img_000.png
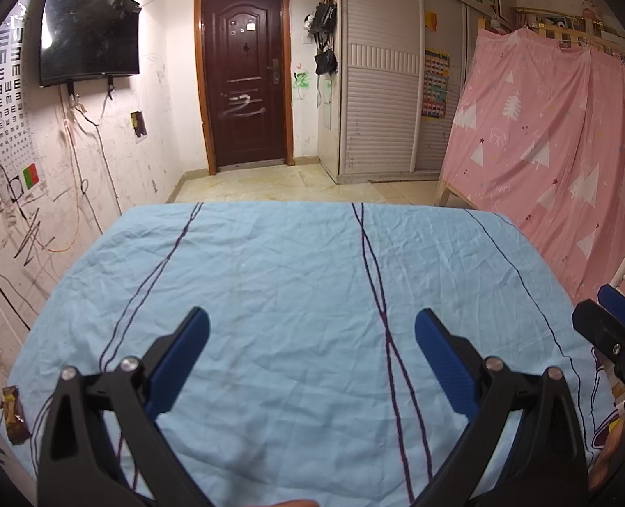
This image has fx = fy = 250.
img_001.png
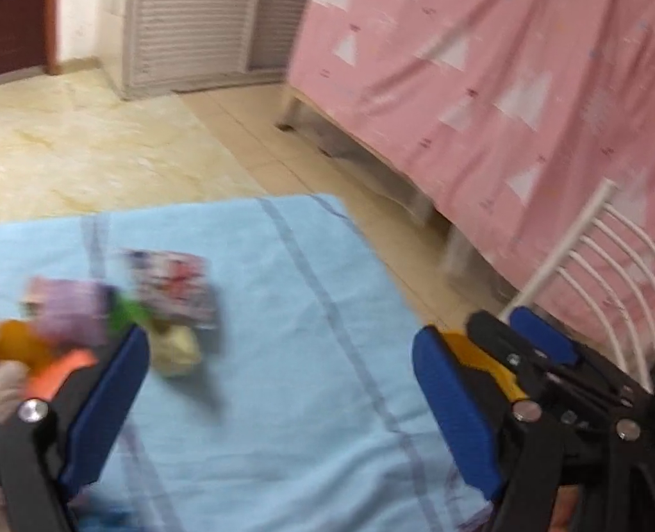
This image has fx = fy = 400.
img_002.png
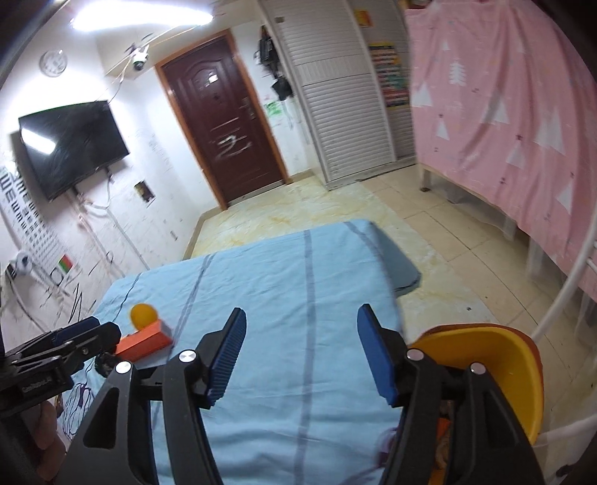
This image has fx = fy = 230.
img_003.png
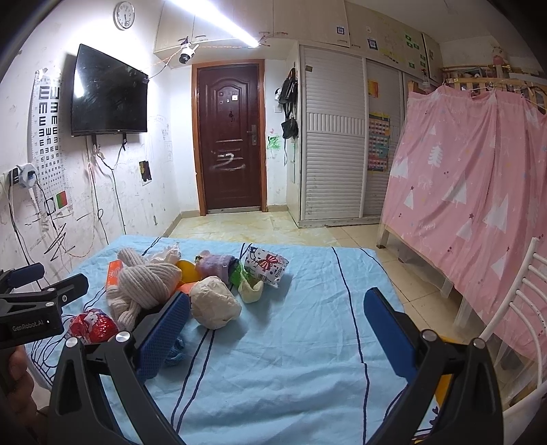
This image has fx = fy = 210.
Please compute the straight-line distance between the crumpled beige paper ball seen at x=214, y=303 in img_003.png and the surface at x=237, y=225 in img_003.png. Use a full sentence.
The direct distance between the crumpled beige paper ball seen at x=214, y=303 in img_003.png and the surface at x=237, y=225 in img_003.png works out to 224 centimeters.
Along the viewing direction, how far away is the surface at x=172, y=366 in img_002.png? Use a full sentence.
The z-distance from the camera to the surface at x=172, y=366 in img_002.png is 7 centimeters.
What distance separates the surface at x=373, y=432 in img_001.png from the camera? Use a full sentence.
The depth of the surface at x=373, y=432 in img_001.png is 25 centimeters.
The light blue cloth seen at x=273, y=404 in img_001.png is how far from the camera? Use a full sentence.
Judging by eye, the light blue cloth seen at x=273, y=404 in img_001.png is 25 centimeters from the camera.
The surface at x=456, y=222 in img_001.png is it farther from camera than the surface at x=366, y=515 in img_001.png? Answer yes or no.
Yes.
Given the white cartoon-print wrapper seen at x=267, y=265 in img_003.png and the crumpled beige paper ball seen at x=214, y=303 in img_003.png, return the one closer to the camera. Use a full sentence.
Comparing the white cartoon-print wrapper seen at x=267, y=265 in img_003.png with the crumpled beige paper ball seen at x=214, y=303 in img_003.png, the nearer to the camera is the crumpled beige paper ball.
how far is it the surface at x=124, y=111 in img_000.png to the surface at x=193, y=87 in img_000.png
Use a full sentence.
Measured point to point, the surface at x=124, y=111 in img_000.png and the surface at x=193, y=87 in img_000.png are 107 centimeters apart.
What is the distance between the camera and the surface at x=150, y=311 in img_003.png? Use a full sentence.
The surface at x=150, y=311 in img_003.png appears at a camera distance of 19 centimeters.
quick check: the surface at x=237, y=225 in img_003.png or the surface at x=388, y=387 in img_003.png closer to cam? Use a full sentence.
Looking at the surface at x=237, y=225 in img_003.png and the surface at x=388, y=387 in img_003.png, what sits nearer the lens is the surface at x=388, y=387 in img_003.png.
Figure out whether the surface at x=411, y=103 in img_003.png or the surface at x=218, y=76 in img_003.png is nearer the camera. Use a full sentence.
Of the surface at x=411, y=103 in img_003.png and the surface at x=218, y=76 in img_003.png, the one nearer the lens is the surface at x=411, y=103 in img_003.png.
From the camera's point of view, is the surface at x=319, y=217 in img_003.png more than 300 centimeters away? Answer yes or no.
No.
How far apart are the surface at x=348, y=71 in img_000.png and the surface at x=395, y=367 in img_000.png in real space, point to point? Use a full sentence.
The actual distance between the surface at x=348, y=71 in img_000.png and the surface at x=395, y=367 in img_000.png is close to 205 centimeters.
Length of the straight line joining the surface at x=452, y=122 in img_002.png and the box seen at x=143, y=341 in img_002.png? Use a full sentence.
The 3D distance between the surface at x=452, y=122 in img_002.png and the box seen at x=143, y=341 in img_002.png comes to 165 centimeters.
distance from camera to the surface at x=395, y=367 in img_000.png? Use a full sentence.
The z-distance from the camera to the surface at x=395, y=367 in img_000.png is 15 centimeters.
